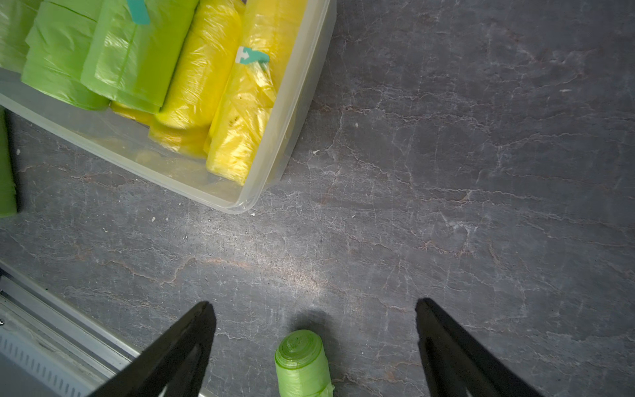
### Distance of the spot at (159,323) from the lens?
about 28.3 cm

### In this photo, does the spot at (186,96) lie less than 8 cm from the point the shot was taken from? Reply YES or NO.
NO

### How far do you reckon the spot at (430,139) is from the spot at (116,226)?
about 38.0 cm

